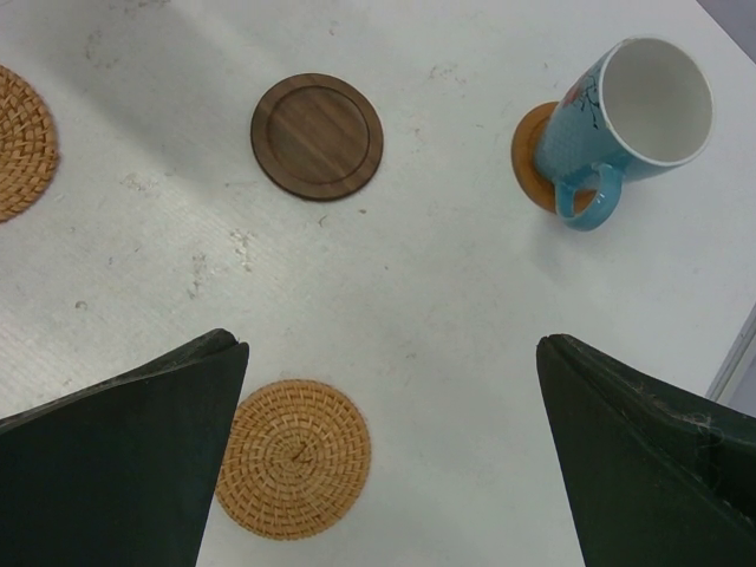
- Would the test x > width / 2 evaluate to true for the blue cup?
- Yes
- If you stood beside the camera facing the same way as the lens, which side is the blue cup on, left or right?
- Right
